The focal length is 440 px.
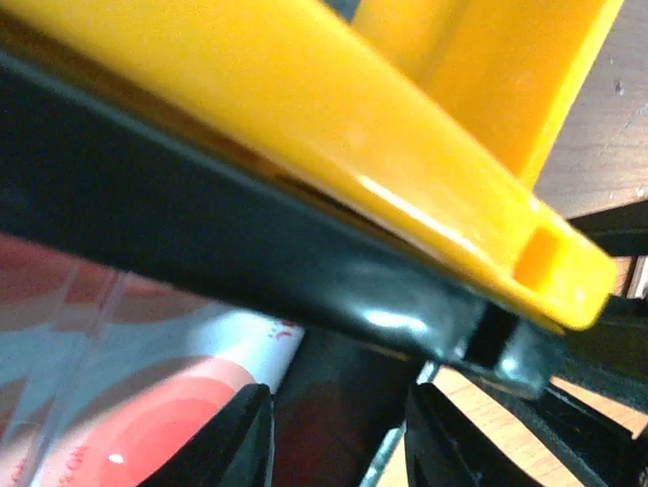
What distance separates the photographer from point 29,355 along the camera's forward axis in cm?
9.9

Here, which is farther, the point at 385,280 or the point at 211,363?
the point at 211,363

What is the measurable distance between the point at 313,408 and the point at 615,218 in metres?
0.099

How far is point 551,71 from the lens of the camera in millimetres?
94

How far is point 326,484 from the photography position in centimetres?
10.6

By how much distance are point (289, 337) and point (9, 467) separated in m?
0.073

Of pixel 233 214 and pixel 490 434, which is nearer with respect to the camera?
pixel 233 214

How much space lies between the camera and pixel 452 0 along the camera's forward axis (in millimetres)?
113

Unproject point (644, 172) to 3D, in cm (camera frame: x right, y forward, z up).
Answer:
(15.0, 20.3, 3.3)

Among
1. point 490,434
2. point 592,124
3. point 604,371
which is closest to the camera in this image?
point 604,371

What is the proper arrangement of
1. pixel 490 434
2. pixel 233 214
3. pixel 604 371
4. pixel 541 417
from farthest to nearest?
pixel 490 434
pixel 541 417
pixel 604 371
pixel 233 214

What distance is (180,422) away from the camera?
0.392ft

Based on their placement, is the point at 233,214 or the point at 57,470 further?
the point at 57,470

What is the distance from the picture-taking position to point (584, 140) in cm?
17.4

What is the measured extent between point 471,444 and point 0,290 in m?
0.096

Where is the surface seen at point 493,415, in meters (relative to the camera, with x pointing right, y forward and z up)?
(0.077, 0.196, -0.077)

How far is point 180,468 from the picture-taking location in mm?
60

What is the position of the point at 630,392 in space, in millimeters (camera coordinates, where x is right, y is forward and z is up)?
(62, 87, -30)

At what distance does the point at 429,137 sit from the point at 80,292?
0.090m

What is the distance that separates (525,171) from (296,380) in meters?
0.080

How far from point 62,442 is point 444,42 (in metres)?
0.139

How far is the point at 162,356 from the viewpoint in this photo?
0.113m

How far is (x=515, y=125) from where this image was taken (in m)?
0.097
